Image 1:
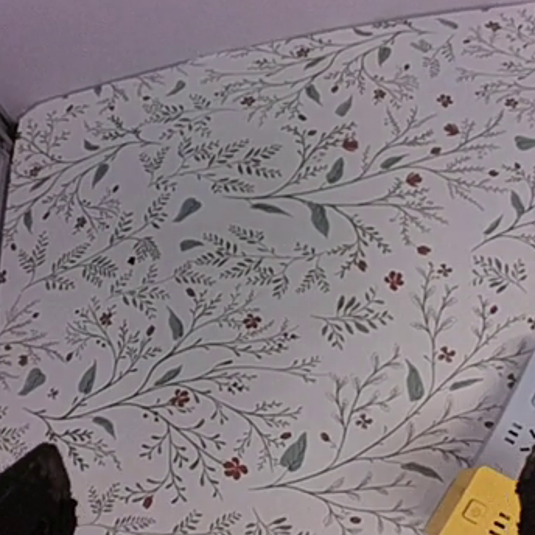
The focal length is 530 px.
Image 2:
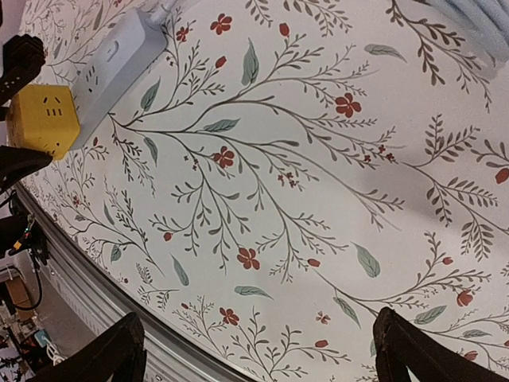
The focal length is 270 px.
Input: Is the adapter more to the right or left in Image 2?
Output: Left
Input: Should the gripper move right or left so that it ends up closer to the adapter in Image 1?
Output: Right
